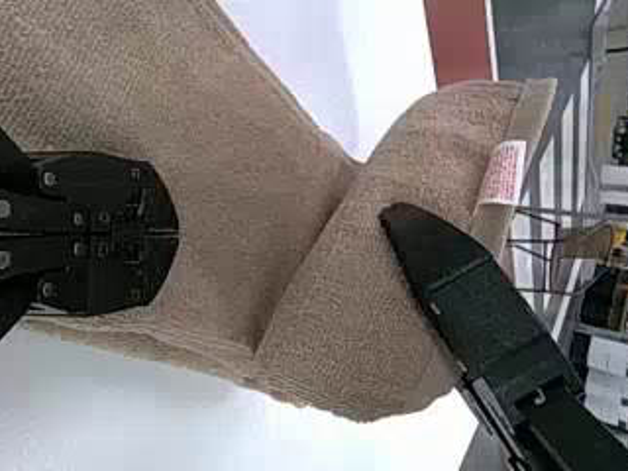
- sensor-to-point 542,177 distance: 437cm
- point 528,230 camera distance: 427cm
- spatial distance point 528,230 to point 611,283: 584cm
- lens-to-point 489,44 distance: 277cm
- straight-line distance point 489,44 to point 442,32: 76cm
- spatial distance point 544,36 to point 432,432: 430cm
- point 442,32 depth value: 222cm
